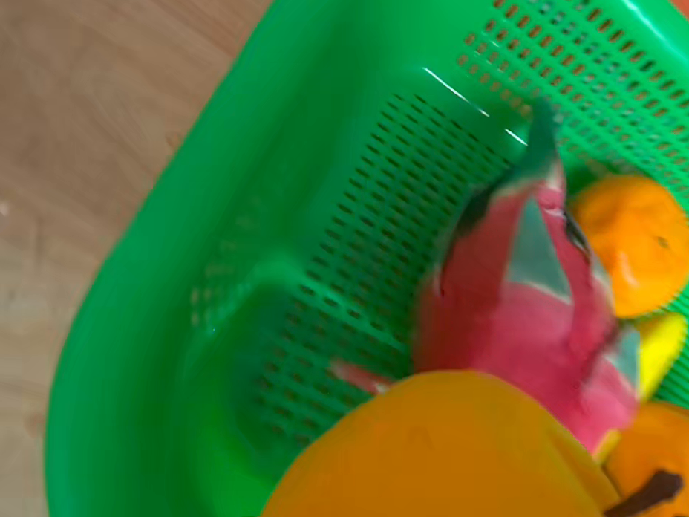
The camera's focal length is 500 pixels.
The range from the camera to the surface at (312, 359) is 22 cm.
The distance separating the surface at (143, 492) and the surface at (557, 73) is roughly 22 cm.
Measured from the camera, the surface at (105, 9) is 23 cm away.
The vector from the surface at (105, 9) to the surface at (3, 318) has a length of 12 cm.
